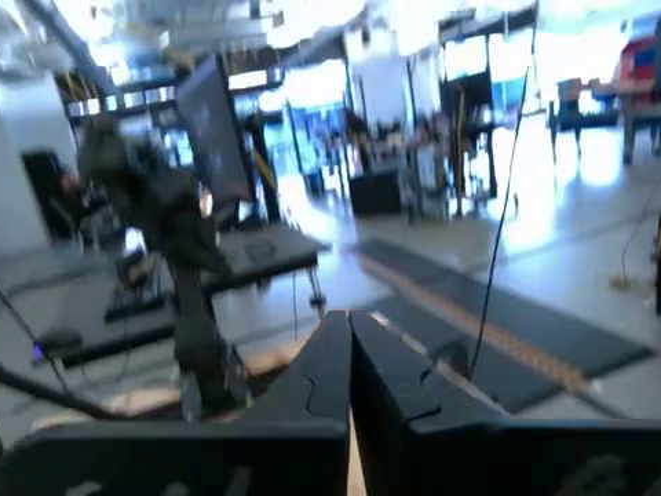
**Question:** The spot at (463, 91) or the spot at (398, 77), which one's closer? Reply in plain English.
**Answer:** The spot at (463, 91) is nearer.

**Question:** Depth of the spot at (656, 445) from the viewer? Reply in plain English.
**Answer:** The depth is 0.04 m.

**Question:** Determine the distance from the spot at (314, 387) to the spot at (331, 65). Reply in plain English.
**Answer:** 6.32 m

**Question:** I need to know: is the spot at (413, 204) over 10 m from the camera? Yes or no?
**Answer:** No

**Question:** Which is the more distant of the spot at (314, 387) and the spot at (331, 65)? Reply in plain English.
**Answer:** The spot at (331, 65) is deeper.

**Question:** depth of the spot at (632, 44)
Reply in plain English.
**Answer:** Somewhere near 5.39 m.

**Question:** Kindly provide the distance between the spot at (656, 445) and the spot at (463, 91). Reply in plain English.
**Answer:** It's about 5.55 m.

